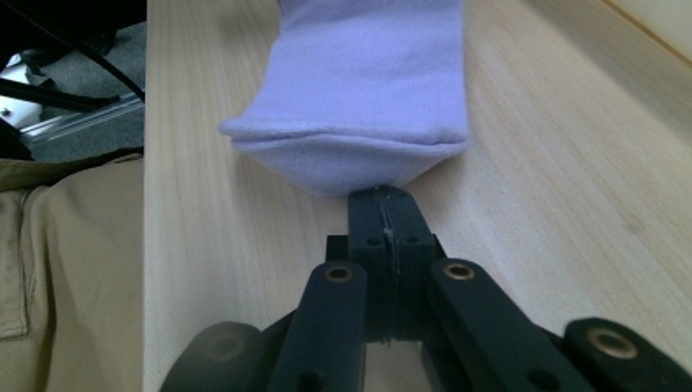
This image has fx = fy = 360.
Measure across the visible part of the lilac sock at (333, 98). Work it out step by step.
True size ≈ 7.9 cm
Edge pixels: (255, 98), (464, 98)
Size in the image = 464 - 255 = 209 px
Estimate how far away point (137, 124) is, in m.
1.097
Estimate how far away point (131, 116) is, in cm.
111.9
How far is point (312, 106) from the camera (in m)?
0.128
